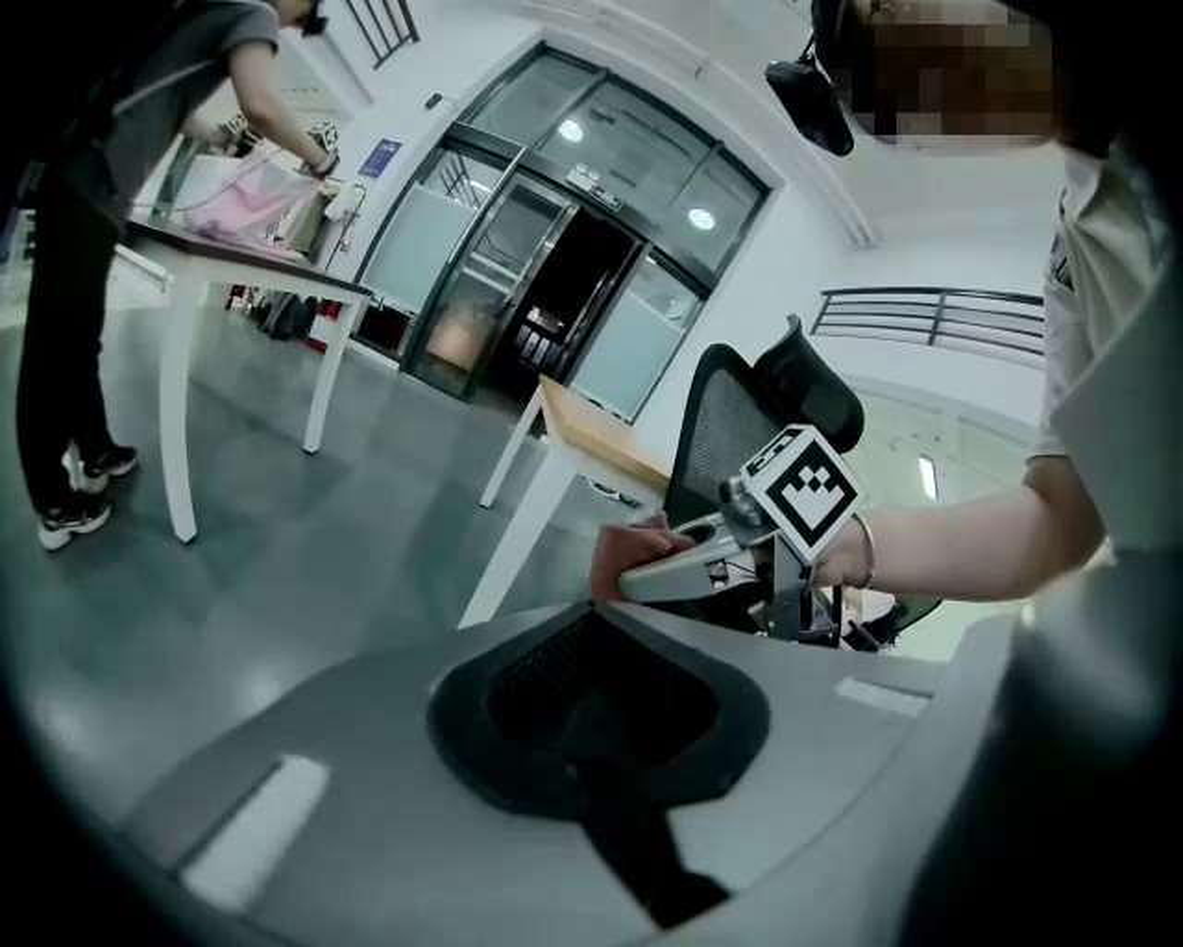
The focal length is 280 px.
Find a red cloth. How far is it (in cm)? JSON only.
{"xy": [621, 548], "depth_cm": 22.0}
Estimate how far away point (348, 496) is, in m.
0.902
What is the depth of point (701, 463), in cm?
42.7
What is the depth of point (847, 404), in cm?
47.2
